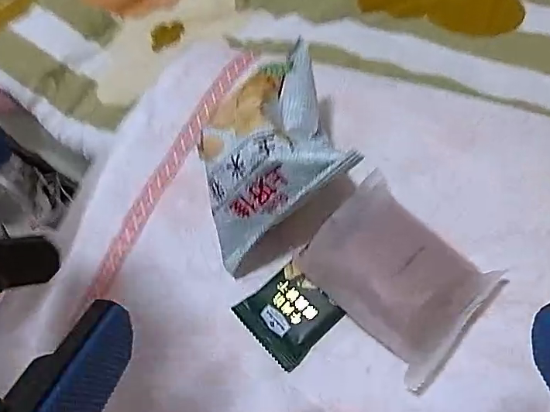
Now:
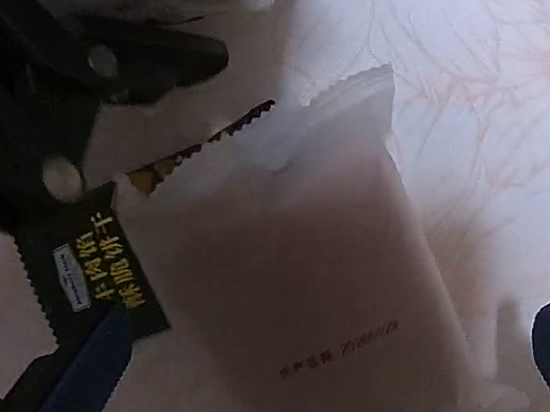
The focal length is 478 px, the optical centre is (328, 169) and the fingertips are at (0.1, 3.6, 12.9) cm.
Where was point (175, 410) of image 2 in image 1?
[351, 366]
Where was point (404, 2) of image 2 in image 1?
[376, 146]
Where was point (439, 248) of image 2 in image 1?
[437, 233]
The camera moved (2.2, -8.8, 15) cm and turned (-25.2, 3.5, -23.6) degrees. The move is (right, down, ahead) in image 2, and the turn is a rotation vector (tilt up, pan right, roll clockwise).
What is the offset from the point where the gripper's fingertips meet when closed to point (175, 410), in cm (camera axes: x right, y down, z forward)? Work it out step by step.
Match in image 1: (351, 366)
Lens distortion: noticeable, but triangulation still works here
With the camera's turn undone = (351, 366) rotated by (25.2, -3.5, 23.6) degrees = (288, 139)
Shift in y = 139 - 410 = -271 px
Pixels from centre = 139 - 169 = -30 px
Depth = (focal length · move down - pixels from centre · move ahead) / shift = (478 · (-8.8) - (-30) · 15) / (-271) = (-4206.4 - (-450)) / (-271) = -3756.4 / (-271) = 13.9 cm
Right of the camera ≈ -5.1 cm
Down from the camera ≈ 8.0 cm
From the fingertips = (right, down, depth) - fingertips = (-5.1, 8.0, 13.9) - (0.1, 3.6, 12.9) = (-5.2, 4.4, 1.0) cm
Would the fingertips close on that exact spot? no
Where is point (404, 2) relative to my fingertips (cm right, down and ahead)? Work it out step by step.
Match in image 1: (376, 146)
Lens distortion: too large to triangulate
Depth ≈ 15.2 cm
Right of the camera ≈ 2.6 cm
Down from the camera ≈ -5.6 cm
From the fingertips = (right, down, depth) - fingertips = (2.6, -5.6, 15.2) - (0.1, 3.6, 12.9) = (2.5, -9.2, 2.3) cm
Would the fingertips close on that exact spot? no
